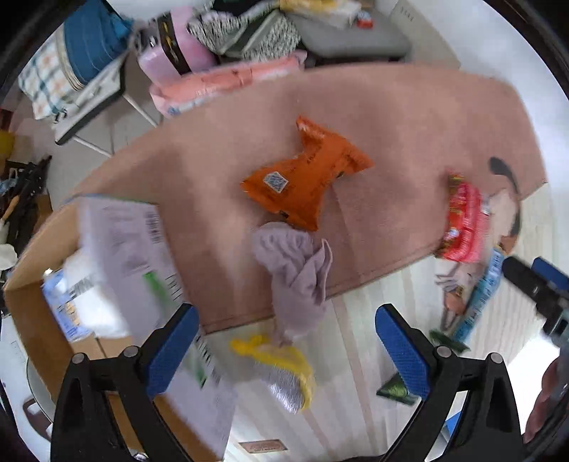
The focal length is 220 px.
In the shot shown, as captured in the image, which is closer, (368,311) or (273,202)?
(273,202)

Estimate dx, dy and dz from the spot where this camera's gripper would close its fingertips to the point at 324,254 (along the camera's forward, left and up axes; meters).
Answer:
(0.057, -0.033, 0.023)

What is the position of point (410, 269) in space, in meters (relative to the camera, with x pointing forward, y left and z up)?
(0.196, -0.128, -0.029)

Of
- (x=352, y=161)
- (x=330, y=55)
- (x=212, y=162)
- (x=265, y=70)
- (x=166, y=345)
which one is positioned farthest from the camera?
(x=265, y=70)

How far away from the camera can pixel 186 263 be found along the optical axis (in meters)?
0.19

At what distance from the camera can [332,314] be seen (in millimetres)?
198

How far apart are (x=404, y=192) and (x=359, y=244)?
0.07m

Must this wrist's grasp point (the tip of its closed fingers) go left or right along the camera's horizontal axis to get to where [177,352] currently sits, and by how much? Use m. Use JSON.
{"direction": "left", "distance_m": 0.047}

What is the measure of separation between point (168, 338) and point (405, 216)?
21.3 centimetres

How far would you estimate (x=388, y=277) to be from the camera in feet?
0.64

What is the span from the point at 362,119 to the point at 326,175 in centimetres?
8.8

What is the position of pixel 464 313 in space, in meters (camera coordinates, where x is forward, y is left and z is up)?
(0.206, -0.238, -0.096)

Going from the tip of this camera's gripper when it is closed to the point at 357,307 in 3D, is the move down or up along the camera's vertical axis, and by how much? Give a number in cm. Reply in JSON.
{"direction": "down", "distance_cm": 3.0}

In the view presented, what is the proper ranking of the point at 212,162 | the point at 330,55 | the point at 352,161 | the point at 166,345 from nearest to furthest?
the point at 166,345 < the point at 352,161 < the point at 212,162 < the point at 330,55

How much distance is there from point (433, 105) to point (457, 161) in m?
0.07

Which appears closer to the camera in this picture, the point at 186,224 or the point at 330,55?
the point at 186,224

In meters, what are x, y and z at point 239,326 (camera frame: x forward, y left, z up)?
(0.198, 0.045, -0.083)

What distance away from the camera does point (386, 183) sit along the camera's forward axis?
0.19 m

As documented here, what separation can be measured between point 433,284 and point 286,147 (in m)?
0.21

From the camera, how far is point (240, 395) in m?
0.21

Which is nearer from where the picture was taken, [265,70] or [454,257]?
[454,257]

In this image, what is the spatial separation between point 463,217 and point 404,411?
293 mm

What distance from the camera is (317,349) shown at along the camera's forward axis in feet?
0.66

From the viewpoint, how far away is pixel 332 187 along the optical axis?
186 mm

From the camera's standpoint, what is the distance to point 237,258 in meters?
0.19

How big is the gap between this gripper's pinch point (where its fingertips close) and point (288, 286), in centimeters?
4.3

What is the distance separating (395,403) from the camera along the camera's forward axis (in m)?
0.22
